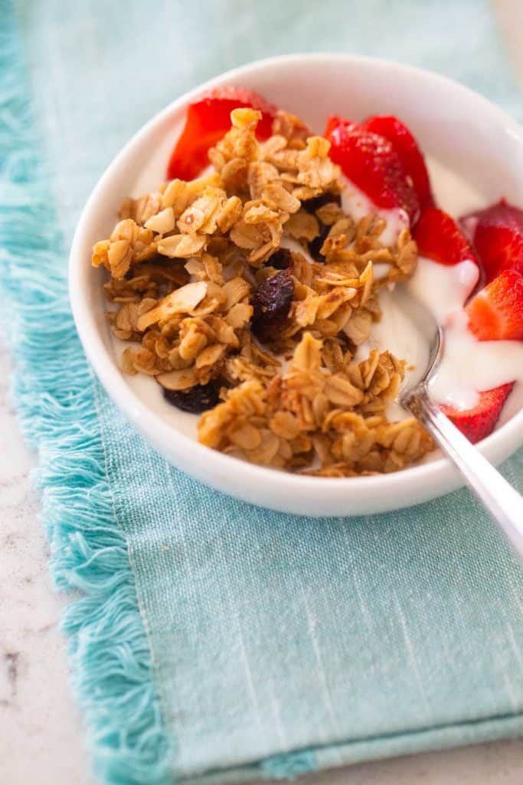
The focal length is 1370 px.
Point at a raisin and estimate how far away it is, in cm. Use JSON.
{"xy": [272, 303], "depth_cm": 32.5}
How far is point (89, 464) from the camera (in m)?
0.34
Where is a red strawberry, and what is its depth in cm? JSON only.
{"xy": [371, 165], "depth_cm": 35.6}
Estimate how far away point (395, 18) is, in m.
0.43
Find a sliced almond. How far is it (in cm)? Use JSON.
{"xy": [174, 303], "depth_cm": 32.7}
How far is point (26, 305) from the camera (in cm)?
37.4
